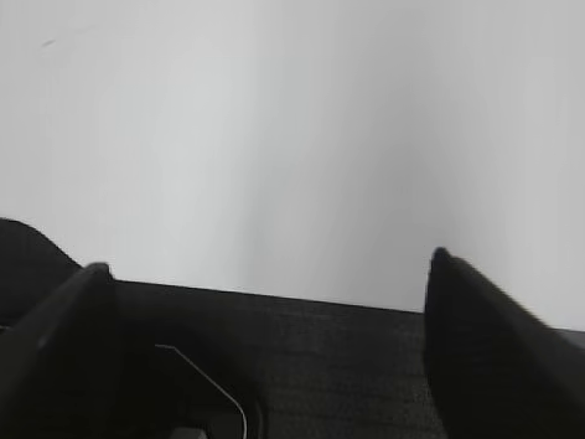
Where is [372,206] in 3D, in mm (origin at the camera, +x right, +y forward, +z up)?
(41, 313, 7)

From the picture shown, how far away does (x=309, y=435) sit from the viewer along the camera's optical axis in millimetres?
1108

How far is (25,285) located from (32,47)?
3.016ft

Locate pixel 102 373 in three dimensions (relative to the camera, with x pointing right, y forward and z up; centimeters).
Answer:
(-3.4, 11.2, -2.8)

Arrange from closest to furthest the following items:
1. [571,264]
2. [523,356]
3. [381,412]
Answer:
[523,356], [571,264], [381,412]

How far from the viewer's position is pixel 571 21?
325 mm

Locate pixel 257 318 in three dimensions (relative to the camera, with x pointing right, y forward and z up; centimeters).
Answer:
(-6.5, 112.4, -17.9)

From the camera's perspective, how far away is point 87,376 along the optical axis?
0.104m

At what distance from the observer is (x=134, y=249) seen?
30.9 cm

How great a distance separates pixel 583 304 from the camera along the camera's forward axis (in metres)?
0.309

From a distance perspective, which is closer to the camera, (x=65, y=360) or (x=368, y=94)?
(x=65, y=360)

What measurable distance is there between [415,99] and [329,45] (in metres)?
0.055

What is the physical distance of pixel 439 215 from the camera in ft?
1.027

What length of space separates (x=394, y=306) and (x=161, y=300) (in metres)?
0.872

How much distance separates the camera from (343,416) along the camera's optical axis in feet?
3.647

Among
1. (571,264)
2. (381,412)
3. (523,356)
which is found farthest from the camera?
(381,412)

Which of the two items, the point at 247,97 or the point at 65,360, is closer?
the point at 65,360

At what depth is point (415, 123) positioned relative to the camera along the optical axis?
1.044 feet

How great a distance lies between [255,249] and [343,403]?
86.7 cm

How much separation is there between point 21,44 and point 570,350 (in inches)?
12.46

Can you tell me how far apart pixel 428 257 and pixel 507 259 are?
39mm

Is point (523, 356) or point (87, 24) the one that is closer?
point (523, 356)

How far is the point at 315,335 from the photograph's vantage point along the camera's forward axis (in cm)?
112.3
